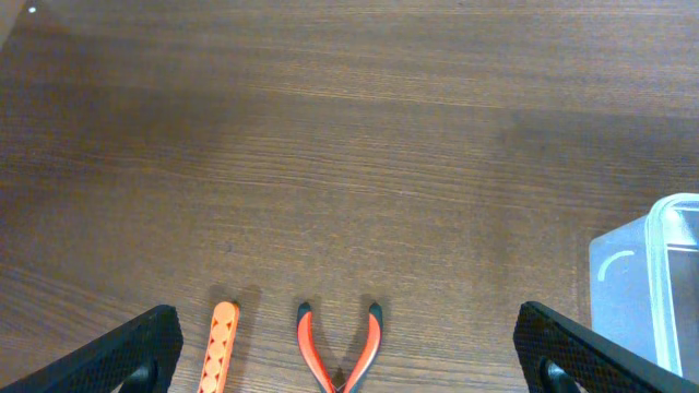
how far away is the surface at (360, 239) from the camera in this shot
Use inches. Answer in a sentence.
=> In this image, the depth of the surface at (360, 239) is roughly 13.1 inches.
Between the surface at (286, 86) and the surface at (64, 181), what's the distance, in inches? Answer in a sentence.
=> The surface at (64, 181) lies at a distance from the surface at (286, 86) of about 10.5 inches.
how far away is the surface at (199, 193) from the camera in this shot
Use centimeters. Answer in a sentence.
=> Seen from the camera, the surface at (199, 193) lies at a depth of 36.5 centimeters.
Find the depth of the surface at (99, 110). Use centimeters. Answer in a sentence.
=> The estimated depth of the surface at (99, 110) from the camera is 41.3 centimeters.
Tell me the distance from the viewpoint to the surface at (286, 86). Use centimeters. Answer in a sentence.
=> The range from the camera to the surface at (286, 86) is 39.5 centimeters.
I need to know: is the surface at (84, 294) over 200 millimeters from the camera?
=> Yes.
